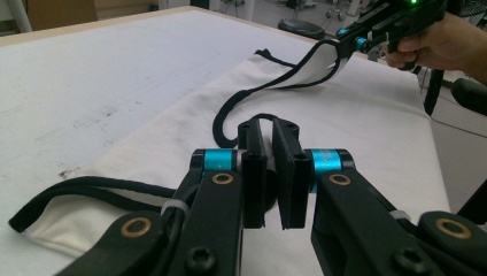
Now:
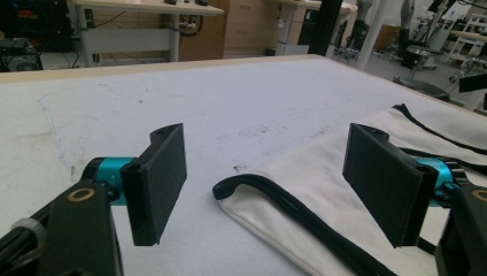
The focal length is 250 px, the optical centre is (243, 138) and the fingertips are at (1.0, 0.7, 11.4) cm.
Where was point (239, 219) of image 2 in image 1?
[57, 246]
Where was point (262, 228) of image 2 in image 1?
[88, 248]
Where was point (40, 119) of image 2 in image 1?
out of view
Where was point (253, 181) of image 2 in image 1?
[71, 190]
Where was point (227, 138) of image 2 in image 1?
[55, 136]
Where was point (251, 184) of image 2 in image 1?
[70, 193]
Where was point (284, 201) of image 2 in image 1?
[118, 197]
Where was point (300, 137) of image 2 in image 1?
[156, 110]
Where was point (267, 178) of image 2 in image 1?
[94, 177]
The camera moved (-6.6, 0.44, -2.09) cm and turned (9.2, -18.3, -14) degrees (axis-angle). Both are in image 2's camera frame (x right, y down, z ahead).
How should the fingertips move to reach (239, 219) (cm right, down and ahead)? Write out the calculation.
Same point in image 1: (57, 246)
Lens distortion: small
With the camera's turn undone = (57, 246) rotated by (-9.2, 18.3, 14) degrees = (131, 238)
Disparity in x = 131 - 239 = -108 px
Pixels from centre = 131 - 243 = -112 px
Depth = (focal length · move right - pixels from centre · move ahead) / disparity = (250 · (-6.6) - (-112) · (-2.09)) / (-108) = (-1650 - 234.08) / (-108) = -1884.08 / (-108) = 17.4 cm
Right of the camera = (x - centre x) · depth / focal length = (239 - 243) · 17.4 / 250 = -0.3 cm
Down from the camera = (y - centre y) · depth / focal length = (219 - 138) · 17.4 / 250 = 5.6 cm
From the fingertips = (right, down, depth) - fingertips = (-0.3, 5.6, 17.4) - (1.0, 0.7, 11.4) = (-1.3, 4.9, 6.0) cm
Between the fingers? no
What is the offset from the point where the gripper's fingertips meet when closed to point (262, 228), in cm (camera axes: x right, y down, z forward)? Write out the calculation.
Same point in image 1: (88, 248)
Lens distortion: small
With the camera's turn undone = (88, 248) rotated by (-9.2, 18.3, 14) degrees = (152, 249)
Disparity in x = 152 - 262 = -110 px
Pixels from centre = 152 - 243 = -91 px
Depth = (focal length · move right - pixels from centre · move ahead) / disparity = (250 · (-6.6) - (-91) · (-2.09)) / (-110) = (-1650 - 190.19) / (-110) = -1840.19 / (-110) = 16.7 cm
Right of the camera = (x - centre x) · depth / focal length = (262 - 243) · 16.7 / 250 = 1.3 cm
Down from the camera = (y - centre y) · depth / focal length = (228 - 138) · 16.7 / 250 = 6.0 cm
From the fingertips = (right, down, depth) - fingertips = (1.3, 6.0, 16.7) - (1.0, 0.7, 11.4) = (0.3, 5.3, 5.3) cm
Between the fingers? no
